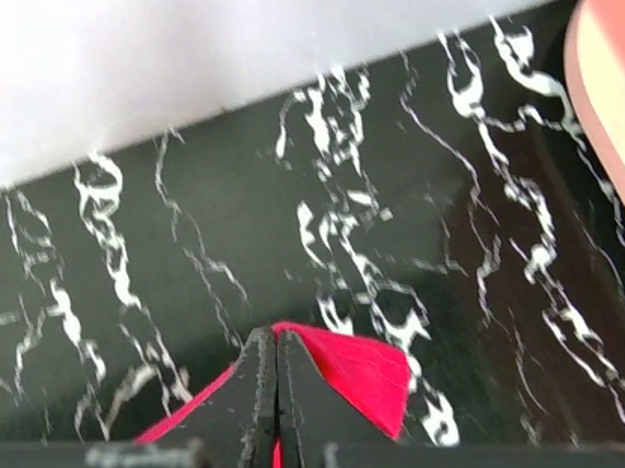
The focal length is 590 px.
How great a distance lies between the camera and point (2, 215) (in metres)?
0.321

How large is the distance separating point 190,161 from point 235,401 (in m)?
0.255

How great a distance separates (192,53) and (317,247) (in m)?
0.118

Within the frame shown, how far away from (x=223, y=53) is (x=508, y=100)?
0.550 ft

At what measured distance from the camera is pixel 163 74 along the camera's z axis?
0.289 m

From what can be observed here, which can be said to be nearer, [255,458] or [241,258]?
[255,458]

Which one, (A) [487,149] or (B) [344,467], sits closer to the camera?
(B) [344,467]

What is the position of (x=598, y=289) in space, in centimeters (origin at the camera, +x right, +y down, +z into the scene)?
(15.3, 3.0, 32.1)

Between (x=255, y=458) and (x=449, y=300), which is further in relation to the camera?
(x=449, y=300)

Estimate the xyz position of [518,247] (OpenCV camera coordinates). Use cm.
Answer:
(11.2, 0.8, 32.6)

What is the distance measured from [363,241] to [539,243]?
0.096m

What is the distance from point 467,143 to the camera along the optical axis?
0.342 meters

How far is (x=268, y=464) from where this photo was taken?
7.4 centimetres

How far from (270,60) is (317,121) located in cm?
4.6

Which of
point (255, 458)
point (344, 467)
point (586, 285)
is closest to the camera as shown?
point (344, 467)

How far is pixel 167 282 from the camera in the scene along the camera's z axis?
0.314 metres

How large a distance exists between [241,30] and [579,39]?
0.597ft

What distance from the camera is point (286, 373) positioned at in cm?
11.1

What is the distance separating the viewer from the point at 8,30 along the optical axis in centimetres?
22.3

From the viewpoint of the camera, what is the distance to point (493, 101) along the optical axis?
351 millimetres

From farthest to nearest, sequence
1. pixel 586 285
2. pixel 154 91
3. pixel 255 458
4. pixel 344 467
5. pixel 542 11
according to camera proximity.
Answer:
1. pixel 542 11
2. pixel 586 285
3. pixel 154 91
4. pixel 255 458
5. pixel 344 467

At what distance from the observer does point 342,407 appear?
0.308 feet

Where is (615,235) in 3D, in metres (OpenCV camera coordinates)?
(0.166, 0.001, 0.330)
